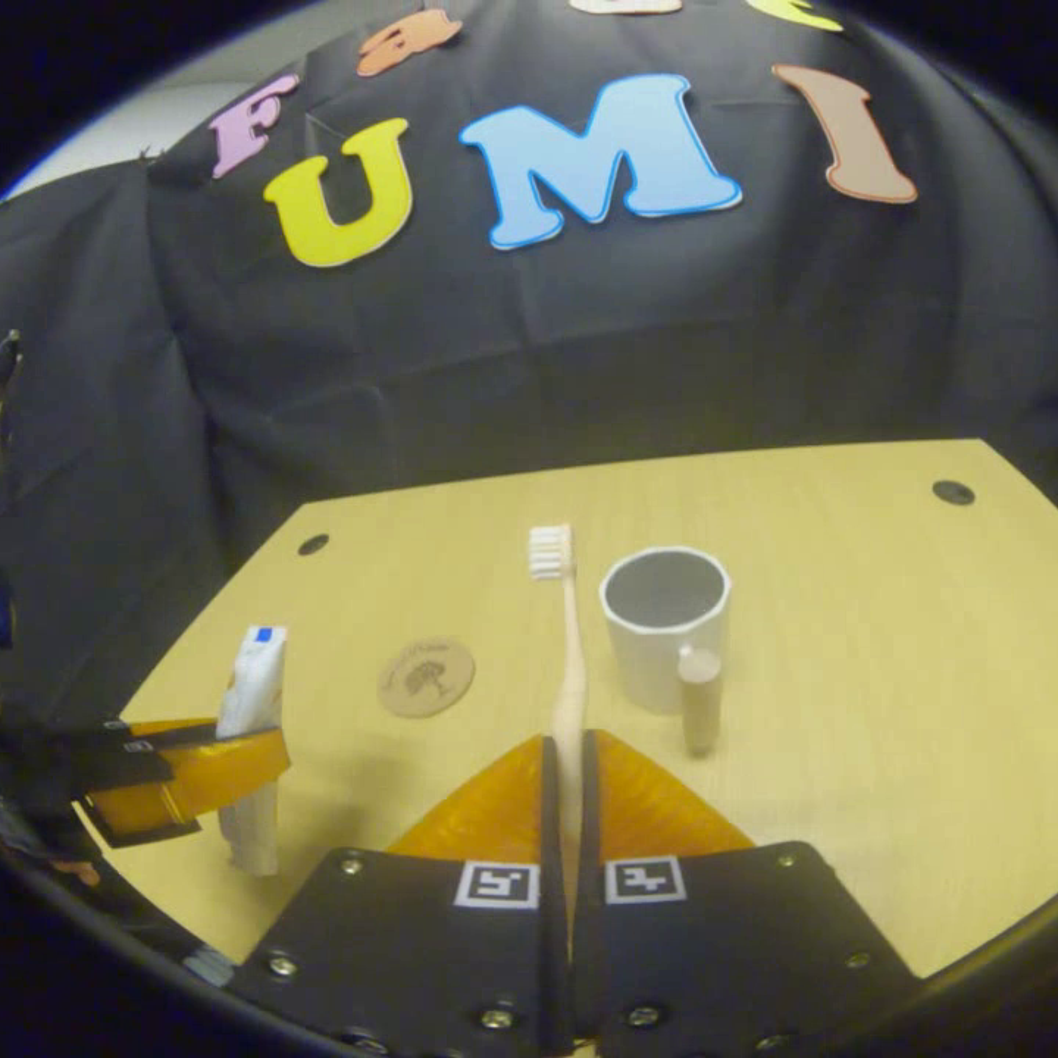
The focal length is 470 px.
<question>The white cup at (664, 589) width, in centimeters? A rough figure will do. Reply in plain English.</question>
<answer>In reality, the white cup at (664, 589) is 6 cm wide.</answer>
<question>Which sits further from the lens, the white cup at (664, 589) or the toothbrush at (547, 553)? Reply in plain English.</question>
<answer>Comparing the toothbrush at (547, 553) with the white cup at (664, 589), the object at greater depth is the white cup.</answer>
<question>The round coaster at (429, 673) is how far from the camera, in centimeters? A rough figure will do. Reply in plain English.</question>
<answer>The z-distance from the camera to the round coaster at (429, 673) is 37 cm.</answer>
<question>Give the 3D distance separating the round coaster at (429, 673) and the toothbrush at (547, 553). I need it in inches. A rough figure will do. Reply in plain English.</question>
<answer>From the round coaster at (429, 673) to the toothbrush at (547, 553) it is 10 in.</answer>
